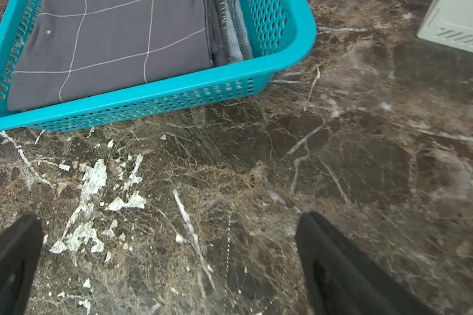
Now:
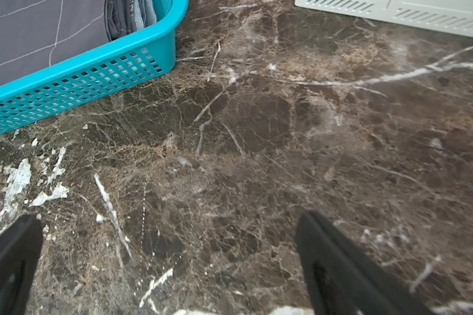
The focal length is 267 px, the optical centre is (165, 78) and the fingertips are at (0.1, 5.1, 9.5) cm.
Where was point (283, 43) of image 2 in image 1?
[400, 80]
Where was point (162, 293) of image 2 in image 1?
out of view
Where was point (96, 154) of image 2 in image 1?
[175, 169]
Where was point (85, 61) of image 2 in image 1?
[189, 84]
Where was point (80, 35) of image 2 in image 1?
[177, 48]
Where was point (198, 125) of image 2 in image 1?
[293, 159]
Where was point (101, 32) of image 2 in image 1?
[202, 49]
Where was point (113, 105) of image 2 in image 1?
[193, 120]
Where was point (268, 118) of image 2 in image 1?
[380, 166]
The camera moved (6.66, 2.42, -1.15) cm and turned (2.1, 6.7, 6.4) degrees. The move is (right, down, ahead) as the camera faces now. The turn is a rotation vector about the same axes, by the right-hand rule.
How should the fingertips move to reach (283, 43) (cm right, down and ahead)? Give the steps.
Match in image 1: (400, 80)
Lens distortion: small
Without the rotation = (400, 80) rotated by (-2.1, -6.7, -6.4) degrees = (349, 67)
Disparity in x = 349 − 283 = 66 px
Pixels from centre = 349 − 165 = 184 px
Depth = (focal length × move right − pixels from centre × move ahead) ÷ disparity = (267 × 6.66 − 184 × (-1.15)) ÷ 66 = (1778.22 − (-211.6)) ÷ 66 = 1989.82 ÷ 66 = 30.1 cm
Right of the camera ≈ 13.4 cm
Down from the camera ≈ -3.6 cm
Offset = (right, down, depth) − fingertips = (13.4, -3.6, 30.1) − (0.1, 5.1, 9.5) = (13.3, -8.7, 20.6) cm
Would closing now pinch that exact spot? no
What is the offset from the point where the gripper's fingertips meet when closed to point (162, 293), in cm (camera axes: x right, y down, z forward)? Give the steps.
Match in image 1: out of view, so can't triangulate
Estimated depth ≈ 22.3 cm
Right of the camera ≈ -0.3 cm
Down from the camera ≈ 16.8 cm
Offset = (right, down, depth) − fingertips = (-0.3, 16.8, 22.3) − (0.1, 5.1, 9.5) = (-0.4, 11.7, 12.8) cm
Would closing now pinch that exact spot? no
